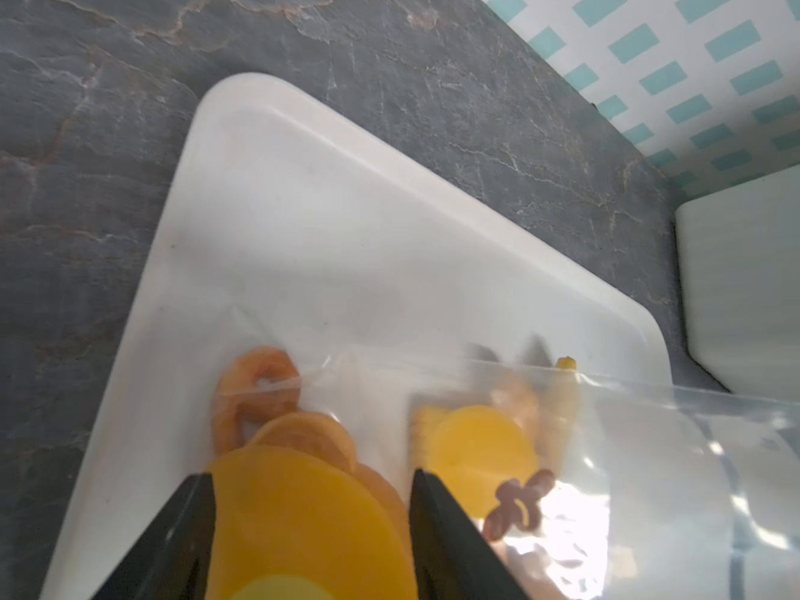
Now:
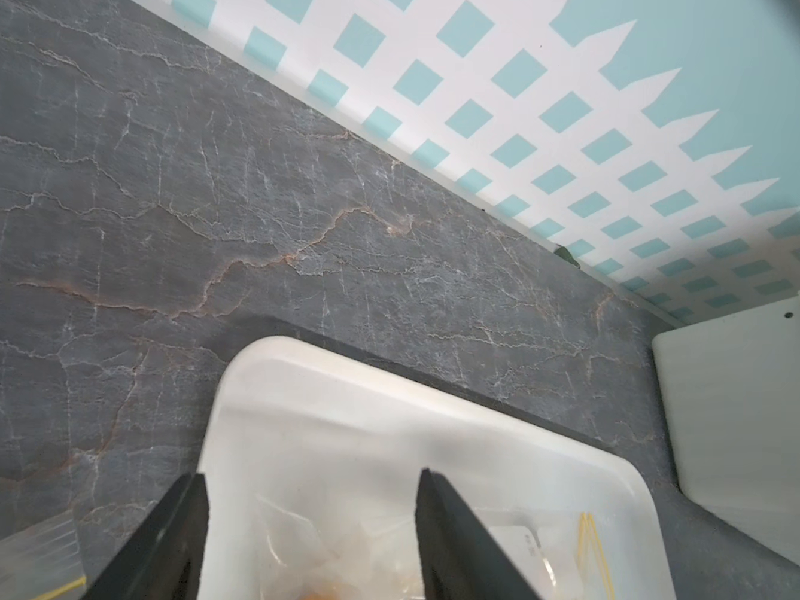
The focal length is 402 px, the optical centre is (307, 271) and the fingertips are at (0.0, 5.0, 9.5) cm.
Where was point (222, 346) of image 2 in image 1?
[201, 84]
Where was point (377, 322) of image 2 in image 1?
[391, 113]
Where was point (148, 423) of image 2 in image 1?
[104, 147]
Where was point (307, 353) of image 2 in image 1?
[305, 108]
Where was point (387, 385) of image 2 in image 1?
[405, 175]
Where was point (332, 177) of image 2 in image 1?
out of view
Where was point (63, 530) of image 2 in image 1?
out of view
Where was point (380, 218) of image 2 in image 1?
[399, 2]
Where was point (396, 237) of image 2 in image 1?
[417, 29]
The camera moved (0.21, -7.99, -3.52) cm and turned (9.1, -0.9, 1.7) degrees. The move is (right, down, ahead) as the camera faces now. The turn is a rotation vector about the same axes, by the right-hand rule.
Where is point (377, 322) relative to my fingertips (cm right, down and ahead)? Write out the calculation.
In image 1: (391, 113)
Lens distortion: small, but non-square pixels can throw off triangulation
Depth by eye: about 27.1 cm
Right of the camera: about 4.7 cm
Down from the camera: about 3.2 cm
From the fingertips = (right, down, depth) - fingertips = (4.7, 3.2, 27.1) - (0.0, 5.0, 9.5) = (4.7, -1.8, 17.6) cm
Between the fingers? no
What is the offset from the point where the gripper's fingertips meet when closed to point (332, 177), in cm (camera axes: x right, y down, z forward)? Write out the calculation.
In image 1: out of view, so can't triangulate
Depth by eye: about 29.8 cm
Right of the camera: about 1.8 cm
Down from the camera: about -6.5 cm
From the fingertips = (right, down, depth) - fingertips = (1.8, -6.5, 29.8) - (0.0, 5.0, 9.5) = (1.8, -11.5, 20.3) cm
Between the fingers? no
